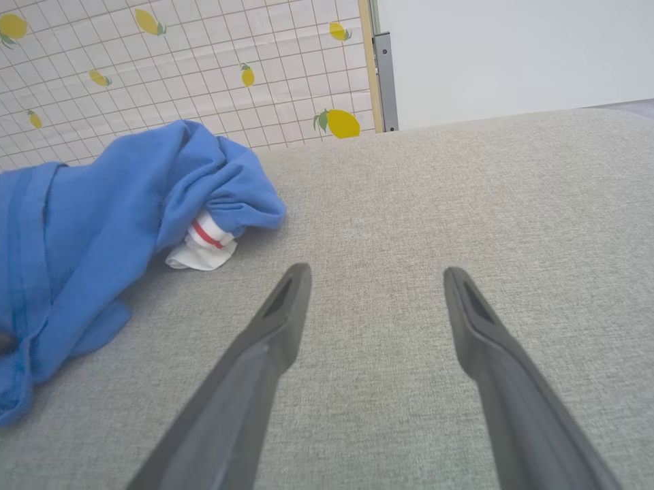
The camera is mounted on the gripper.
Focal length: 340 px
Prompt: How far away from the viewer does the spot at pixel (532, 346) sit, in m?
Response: 0.153 m

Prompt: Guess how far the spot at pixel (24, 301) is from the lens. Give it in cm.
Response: 19.2 cm

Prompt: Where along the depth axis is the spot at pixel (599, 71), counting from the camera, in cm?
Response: 91.1 cm

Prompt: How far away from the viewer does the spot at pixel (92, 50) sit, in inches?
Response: 31.9 in

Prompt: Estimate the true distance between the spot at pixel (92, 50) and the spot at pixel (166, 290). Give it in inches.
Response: 34.1 in

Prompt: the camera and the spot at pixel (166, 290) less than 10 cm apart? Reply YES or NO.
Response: NO

